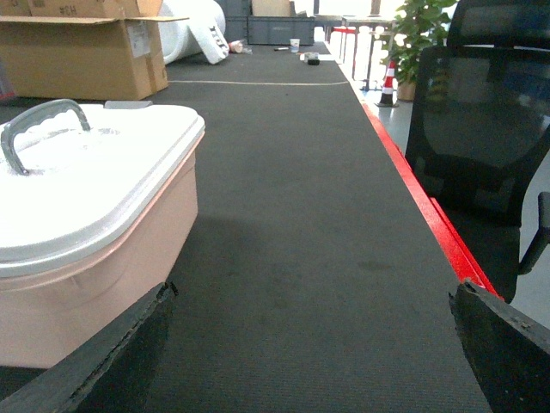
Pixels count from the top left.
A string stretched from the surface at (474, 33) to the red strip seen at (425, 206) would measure 85.5 centimetres.
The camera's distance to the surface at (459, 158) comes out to 122.1 centimetres.
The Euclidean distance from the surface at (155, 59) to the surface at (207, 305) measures 116.6 centimetres.
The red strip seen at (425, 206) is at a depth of 57.2 centimetres.
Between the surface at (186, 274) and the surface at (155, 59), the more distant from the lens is the surface at (155, 59).
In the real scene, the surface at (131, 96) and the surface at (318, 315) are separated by 107.6 centimetres, point to point.
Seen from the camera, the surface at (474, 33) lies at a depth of 109.1 centimetres.
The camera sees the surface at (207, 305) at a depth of 38.4 centimetres.
